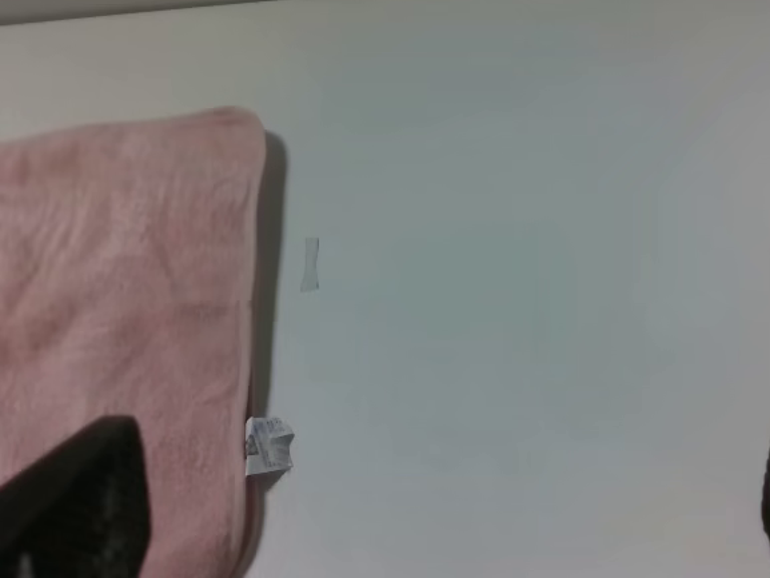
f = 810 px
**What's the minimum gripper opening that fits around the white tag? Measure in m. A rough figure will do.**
0.02

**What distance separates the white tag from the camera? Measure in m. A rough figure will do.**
0.40

